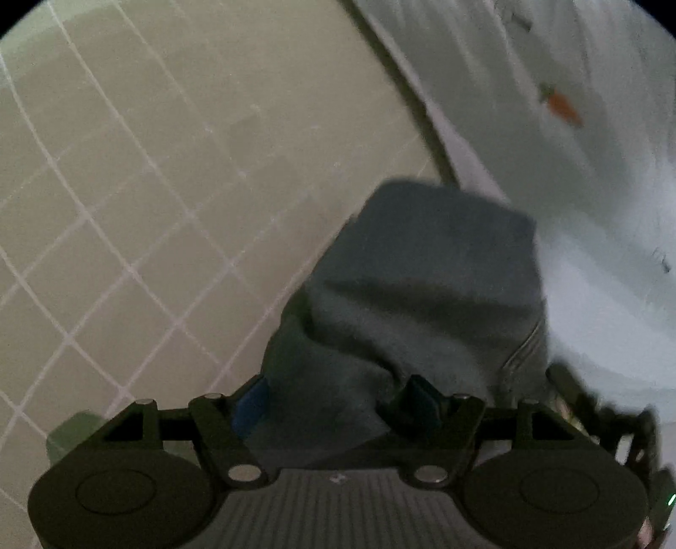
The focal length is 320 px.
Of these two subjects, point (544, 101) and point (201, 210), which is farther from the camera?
point (544, 101)

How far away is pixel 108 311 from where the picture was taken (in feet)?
0.380

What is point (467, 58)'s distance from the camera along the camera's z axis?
0.277 meters

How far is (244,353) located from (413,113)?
38.2 cm

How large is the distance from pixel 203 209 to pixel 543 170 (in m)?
0.415

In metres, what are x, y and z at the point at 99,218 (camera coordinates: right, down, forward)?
(-0.111, -0.039, 0.112)

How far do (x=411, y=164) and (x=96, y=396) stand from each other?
0.361 meters

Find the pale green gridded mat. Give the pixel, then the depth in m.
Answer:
(148, 190), 0.131 m

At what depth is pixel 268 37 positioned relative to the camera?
0.625ft

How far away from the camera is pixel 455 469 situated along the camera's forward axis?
0.059 meters

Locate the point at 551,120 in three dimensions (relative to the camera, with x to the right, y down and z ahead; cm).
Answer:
(26.9, -22.8, 27.8)

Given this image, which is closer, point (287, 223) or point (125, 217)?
point (125, 217)

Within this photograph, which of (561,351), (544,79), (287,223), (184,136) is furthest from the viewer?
(561,351)

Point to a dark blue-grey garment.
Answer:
[423, 287]

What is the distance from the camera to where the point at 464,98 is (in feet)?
1.053

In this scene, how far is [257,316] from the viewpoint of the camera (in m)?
0.178

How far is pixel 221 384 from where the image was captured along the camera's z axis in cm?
15.7

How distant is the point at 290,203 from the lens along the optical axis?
20.0cm

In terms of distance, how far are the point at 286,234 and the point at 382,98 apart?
0.786ft
